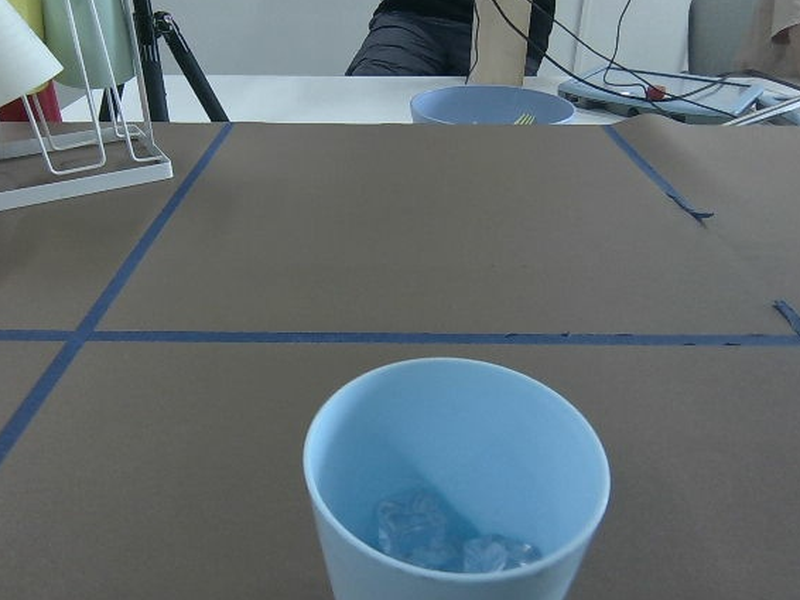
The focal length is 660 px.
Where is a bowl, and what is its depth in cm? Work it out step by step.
Pixel: (458, 105)
Endpoints: (410, 104), (571, 104)
Span in the image = 571 - 410 = 161 px
Physical span ≈ 19.6 cm
Depth = focal length × physical span / span in the image = 660 × 19.6 / 161 = 80.3 cm
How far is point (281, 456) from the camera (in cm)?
28.3
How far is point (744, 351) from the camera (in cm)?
35.0
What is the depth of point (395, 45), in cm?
144.6
